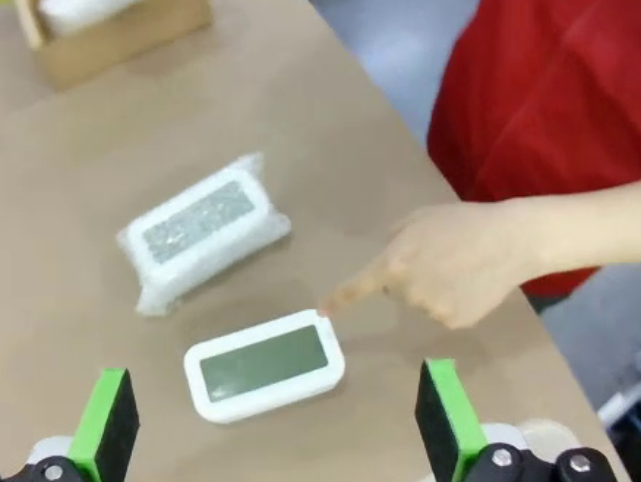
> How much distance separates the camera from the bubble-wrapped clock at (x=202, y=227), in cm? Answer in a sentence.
Seen from the camera, the bubble-wrapped clock at (x=202, y=227) lies at a depth of 50.1 centimetres.
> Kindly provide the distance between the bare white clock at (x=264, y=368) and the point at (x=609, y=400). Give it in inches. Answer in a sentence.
The 3D distance between the bare white clock at (x=264, y=368) and the point at (x=609, y=400) comes to 53.4 inches.
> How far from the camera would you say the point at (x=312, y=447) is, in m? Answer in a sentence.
From where the picture was taken, the point at (x=312, y=447) is about 0.469 metres away.
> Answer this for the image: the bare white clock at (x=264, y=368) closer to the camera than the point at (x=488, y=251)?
No.
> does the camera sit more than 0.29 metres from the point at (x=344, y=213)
Yes.
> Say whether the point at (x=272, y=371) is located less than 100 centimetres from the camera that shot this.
Yes.
